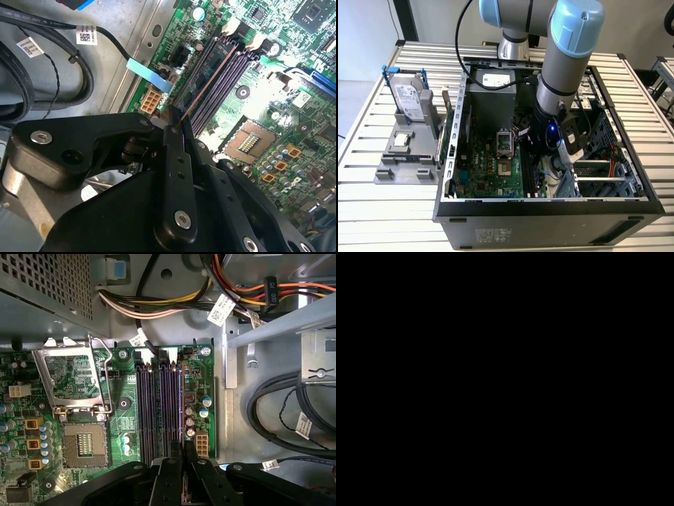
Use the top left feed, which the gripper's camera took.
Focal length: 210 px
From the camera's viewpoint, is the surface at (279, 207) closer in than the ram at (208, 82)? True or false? False
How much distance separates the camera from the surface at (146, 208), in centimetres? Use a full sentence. From where the picture was taken, the surface at (146, 208) is about 7.0 centimetres away.
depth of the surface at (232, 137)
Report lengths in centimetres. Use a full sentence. The z-distance from the camera to the surface at (232, 137) is 19.6 centimetres.
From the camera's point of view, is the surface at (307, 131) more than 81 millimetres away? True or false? True
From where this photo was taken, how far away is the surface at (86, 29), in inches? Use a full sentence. Relative to the camera, the surface at (86, 29) sits at a depth of 5.6 inches.
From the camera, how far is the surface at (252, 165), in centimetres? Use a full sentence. The surface at (252, 165) has a depth from the camera of 21.4 centimetres.
